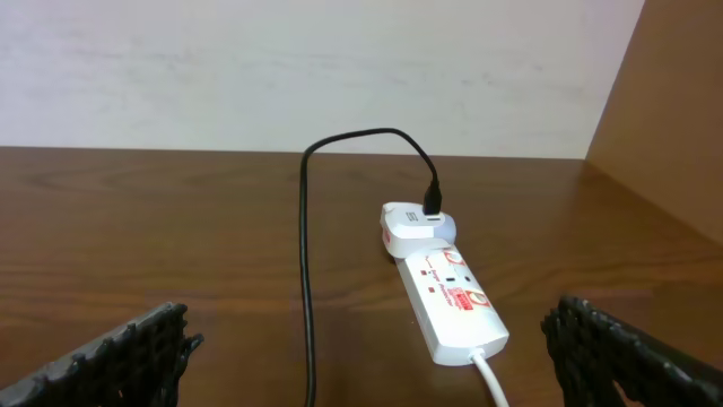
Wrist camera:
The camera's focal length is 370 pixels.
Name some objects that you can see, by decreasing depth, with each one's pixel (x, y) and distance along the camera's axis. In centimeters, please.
- black USB cable: [433, 196]; 35.8 cm
- white plug adapter: [458, 322]; 28.8 cm

